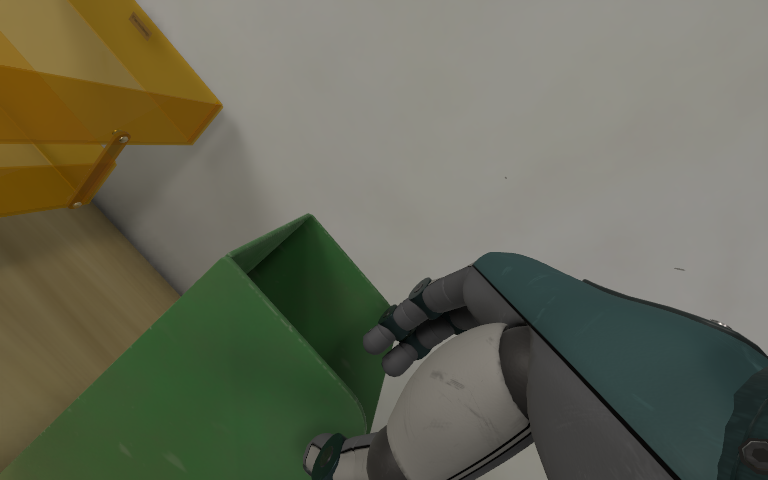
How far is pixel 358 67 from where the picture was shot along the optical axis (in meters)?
0.343

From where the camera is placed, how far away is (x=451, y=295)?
0.485ft

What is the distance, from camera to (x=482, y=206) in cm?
35.8

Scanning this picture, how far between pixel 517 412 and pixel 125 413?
220mm

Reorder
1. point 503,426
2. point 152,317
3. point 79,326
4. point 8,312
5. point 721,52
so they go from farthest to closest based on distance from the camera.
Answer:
point 152,317
point 79,326
point 8,312
point 721,52
point 503,426

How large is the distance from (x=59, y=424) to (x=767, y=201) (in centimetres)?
58.2

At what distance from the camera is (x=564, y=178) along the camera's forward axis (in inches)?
13.17

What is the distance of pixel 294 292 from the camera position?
9.98 inches

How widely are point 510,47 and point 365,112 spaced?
151 mm

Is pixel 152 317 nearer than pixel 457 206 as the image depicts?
No

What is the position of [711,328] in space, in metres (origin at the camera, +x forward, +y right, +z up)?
(0.060, 0.059, -0.016)

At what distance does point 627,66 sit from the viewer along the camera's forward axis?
0.980 feet

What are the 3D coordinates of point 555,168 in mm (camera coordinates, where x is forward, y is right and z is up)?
(334, 172, 72)

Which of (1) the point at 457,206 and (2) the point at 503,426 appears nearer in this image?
(2) the point at 503,426

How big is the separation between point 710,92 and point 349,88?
1.082 ft

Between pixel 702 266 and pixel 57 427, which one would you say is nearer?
pixel 57 427

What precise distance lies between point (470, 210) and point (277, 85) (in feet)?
0.825

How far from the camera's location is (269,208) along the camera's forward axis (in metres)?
0.408

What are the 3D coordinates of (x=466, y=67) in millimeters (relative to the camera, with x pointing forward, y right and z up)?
(324, 80, 168)

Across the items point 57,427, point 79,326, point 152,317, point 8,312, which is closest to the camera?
point 57,427

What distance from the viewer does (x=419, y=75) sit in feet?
1.096

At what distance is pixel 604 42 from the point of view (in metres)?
0.297

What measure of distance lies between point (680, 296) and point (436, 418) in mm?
396
